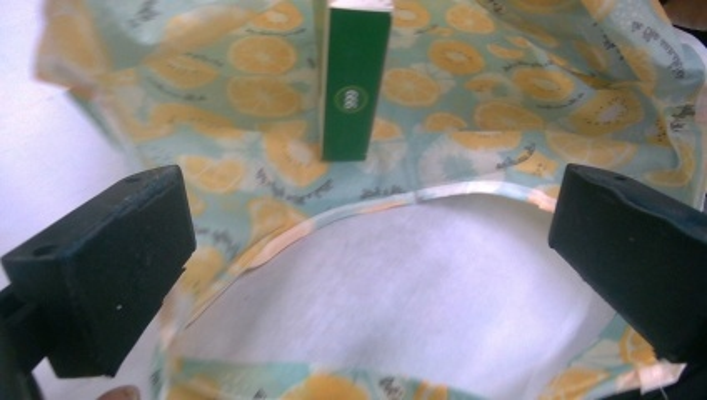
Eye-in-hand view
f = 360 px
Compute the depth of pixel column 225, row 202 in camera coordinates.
0.194 meters
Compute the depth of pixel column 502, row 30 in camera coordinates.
0.337 meters
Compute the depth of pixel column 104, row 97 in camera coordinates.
0.210 meters
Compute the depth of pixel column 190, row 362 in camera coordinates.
0.150 meters
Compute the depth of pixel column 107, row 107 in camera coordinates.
0.208 meters
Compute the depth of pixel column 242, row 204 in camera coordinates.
0.195 meters
